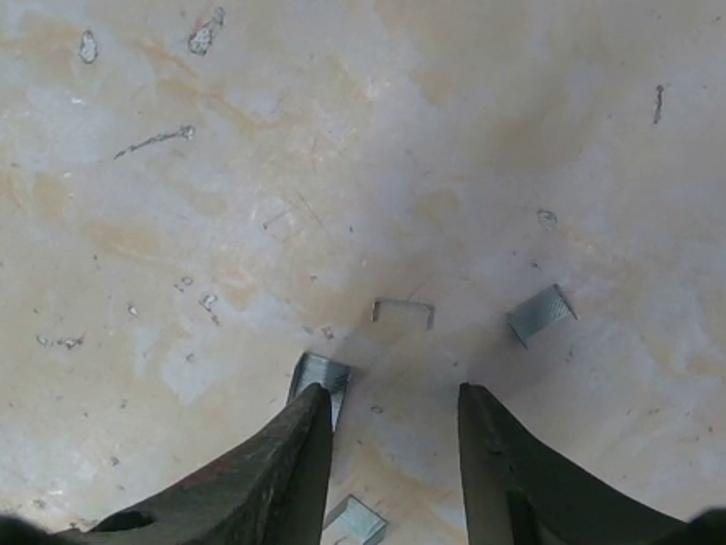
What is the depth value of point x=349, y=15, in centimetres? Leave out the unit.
12.8

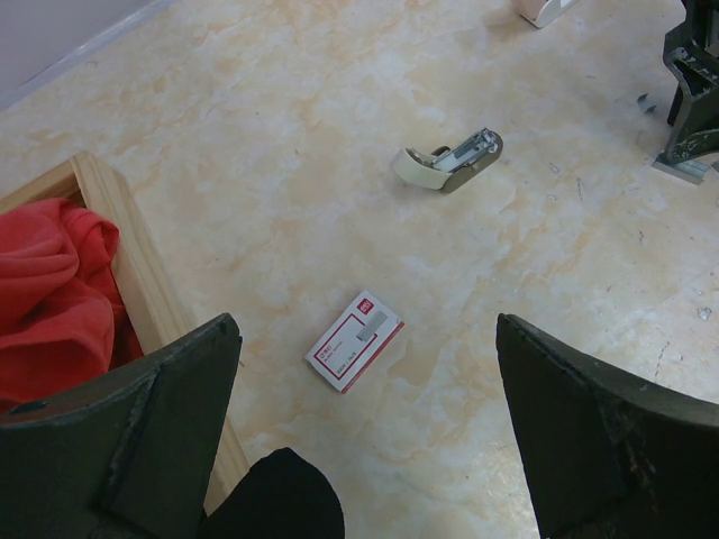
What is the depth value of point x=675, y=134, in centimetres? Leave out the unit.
29.6

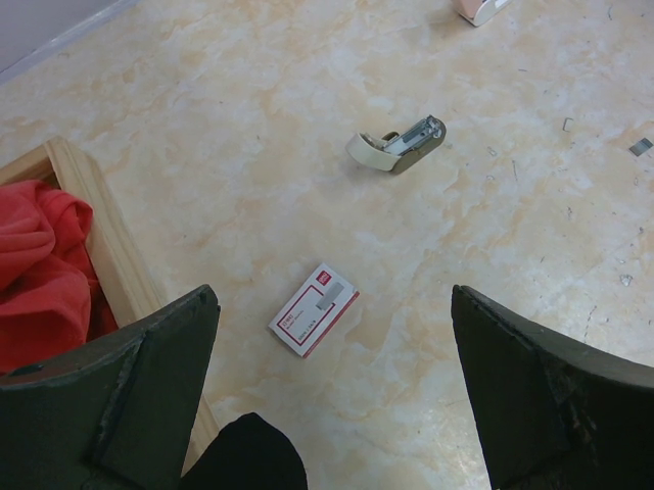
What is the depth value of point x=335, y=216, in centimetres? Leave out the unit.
35.0

